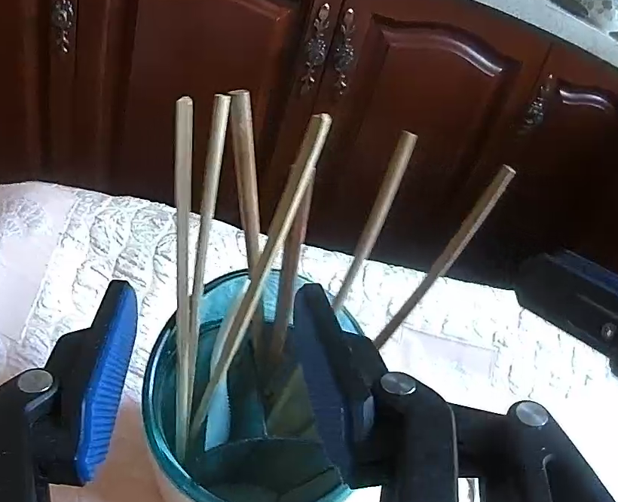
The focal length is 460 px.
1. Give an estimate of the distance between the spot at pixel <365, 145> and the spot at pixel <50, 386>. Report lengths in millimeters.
~764 millimeters
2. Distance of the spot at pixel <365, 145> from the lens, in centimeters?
~79.3 centimeters
